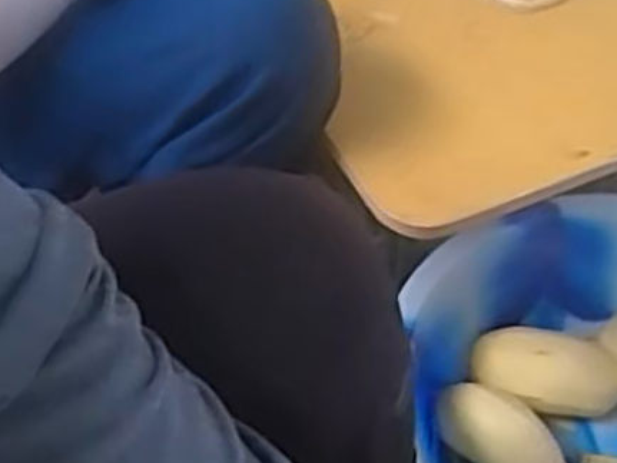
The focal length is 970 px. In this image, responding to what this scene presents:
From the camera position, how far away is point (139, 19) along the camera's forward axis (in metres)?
0.601

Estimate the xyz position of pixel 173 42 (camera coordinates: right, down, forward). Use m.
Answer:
(-0.082, -0.116, 0.588)

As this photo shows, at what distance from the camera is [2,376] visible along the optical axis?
0.255 m

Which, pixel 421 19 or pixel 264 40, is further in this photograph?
pixel 421 19

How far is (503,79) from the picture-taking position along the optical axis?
71.3 cm

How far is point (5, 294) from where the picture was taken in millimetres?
251

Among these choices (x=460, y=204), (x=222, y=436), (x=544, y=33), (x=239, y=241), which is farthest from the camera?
(x=544, y=33)

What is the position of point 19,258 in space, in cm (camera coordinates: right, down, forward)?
(-7.7, 0.7, 25.6)

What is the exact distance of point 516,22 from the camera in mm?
748

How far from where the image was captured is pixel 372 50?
28.77 inches

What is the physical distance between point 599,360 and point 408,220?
29.0 centimetres

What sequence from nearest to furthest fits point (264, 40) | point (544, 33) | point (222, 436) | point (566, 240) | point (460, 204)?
point (222, 436) → point (264, 40) → point (460, 204) → point (544, 33) → point (566, 240)

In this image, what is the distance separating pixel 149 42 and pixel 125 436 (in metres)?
0.371

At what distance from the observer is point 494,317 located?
2.801ft

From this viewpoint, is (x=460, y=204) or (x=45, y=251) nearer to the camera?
(x=45, y=251)

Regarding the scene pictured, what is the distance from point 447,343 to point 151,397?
55.0 cm

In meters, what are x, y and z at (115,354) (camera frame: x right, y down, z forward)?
(-0.054, 0.034, 0.271)

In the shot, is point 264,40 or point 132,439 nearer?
point 132,439

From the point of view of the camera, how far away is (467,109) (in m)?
0.680

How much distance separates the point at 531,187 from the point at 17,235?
433 mm

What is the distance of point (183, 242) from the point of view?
0.371 meters

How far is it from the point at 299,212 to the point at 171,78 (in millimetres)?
255

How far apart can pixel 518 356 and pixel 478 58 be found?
0.806ft
